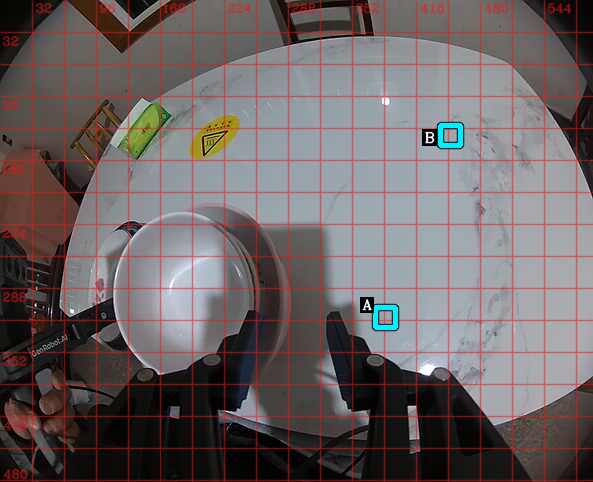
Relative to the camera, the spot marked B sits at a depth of 8 inches.
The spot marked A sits 7 inches from the camera.
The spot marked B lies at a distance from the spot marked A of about 10 inches.
